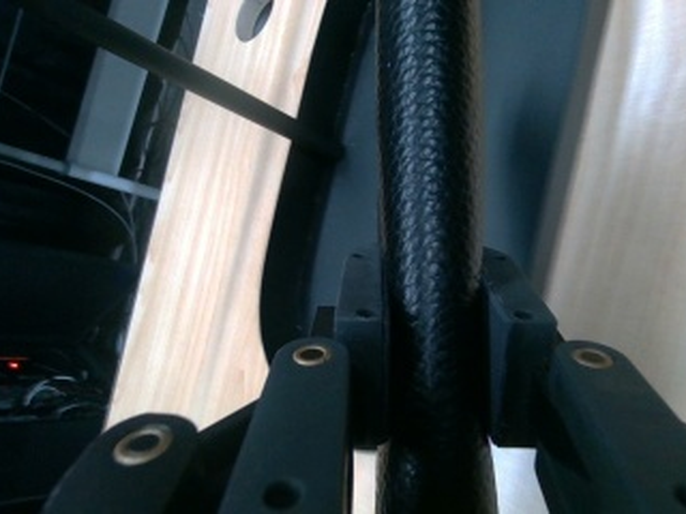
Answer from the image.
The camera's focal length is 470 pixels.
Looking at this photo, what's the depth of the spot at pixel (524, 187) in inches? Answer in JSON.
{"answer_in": 7.9}

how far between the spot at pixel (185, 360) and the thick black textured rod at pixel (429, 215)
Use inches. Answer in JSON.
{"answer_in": 12.7}

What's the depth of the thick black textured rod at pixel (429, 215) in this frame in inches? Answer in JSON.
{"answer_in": 3.5}

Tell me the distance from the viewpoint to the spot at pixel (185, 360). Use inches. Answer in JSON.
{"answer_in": 14.5}

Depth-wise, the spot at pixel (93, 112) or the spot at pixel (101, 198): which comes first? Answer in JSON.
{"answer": "spot at pixel (93, 112)"}

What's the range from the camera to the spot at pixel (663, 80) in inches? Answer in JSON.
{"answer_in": 6.8}

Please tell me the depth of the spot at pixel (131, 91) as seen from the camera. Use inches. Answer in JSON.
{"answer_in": 54.1}

